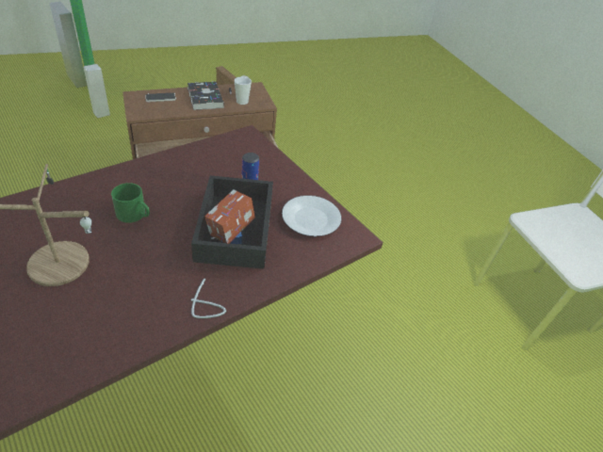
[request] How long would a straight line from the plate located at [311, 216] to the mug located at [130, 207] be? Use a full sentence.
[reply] The 3D distance between the plate located at [311, 216] and the mug located at [130, 207] comes to 0.55 m.
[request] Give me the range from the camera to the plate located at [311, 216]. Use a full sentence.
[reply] The plate located at [311, 216] appears at a camera distance of 1.46 m.
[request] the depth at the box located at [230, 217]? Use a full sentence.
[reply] The range from the camera to the box located at [230, 217] is 1.25 m.
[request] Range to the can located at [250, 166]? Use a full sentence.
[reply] Along the camera's viewing axis, the can located at [250, 166] is 1.42 m out.
